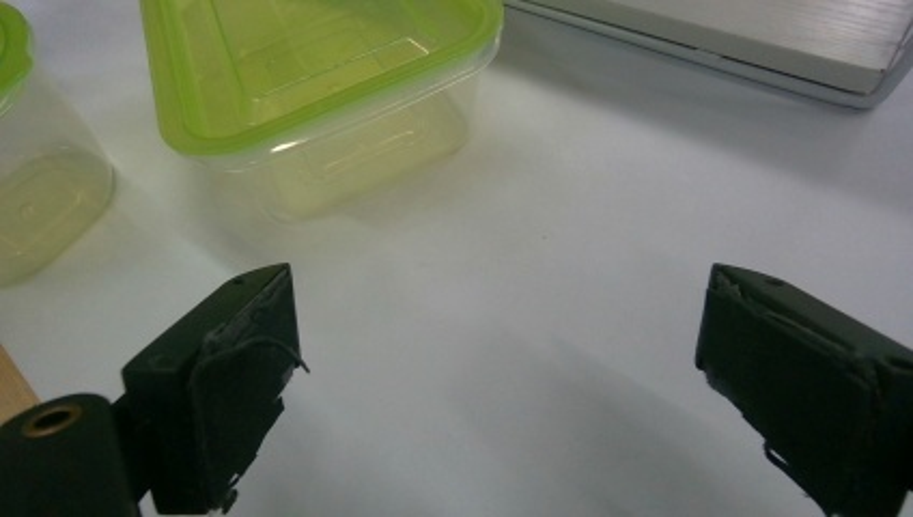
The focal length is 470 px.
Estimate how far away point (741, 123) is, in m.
0.173
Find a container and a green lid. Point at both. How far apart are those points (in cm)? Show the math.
Container: pixel (274, 102), depth ≈ 21.5 cm
Green lid: pixel (261, 65), depth ≈ 23.1 cm
Gap across the image ≈ 2.7 cm
Depth gap = 23.1 - 21.5 = 1.6 cm
Straight-line distance = √(gap across the image² + depth gap²) = √(2.7² + 1.6²) = 3.1 cm
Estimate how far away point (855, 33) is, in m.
0.168
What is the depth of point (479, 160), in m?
0.180
